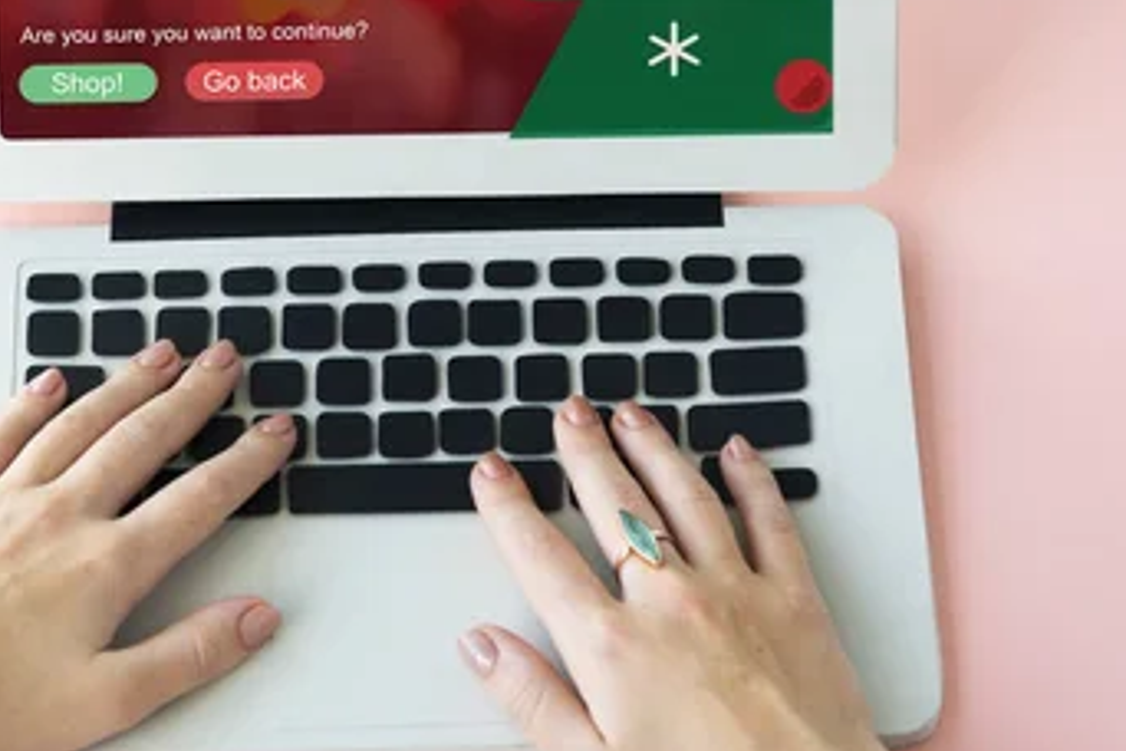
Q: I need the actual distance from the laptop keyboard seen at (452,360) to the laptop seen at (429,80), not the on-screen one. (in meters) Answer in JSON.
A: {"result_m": 0.088}
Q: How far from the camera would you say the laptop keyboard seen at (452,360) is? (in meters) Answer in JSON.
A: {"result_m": 0.631}
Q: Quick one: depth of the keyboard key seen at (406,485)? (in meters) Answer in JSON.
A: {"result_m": 0.618}
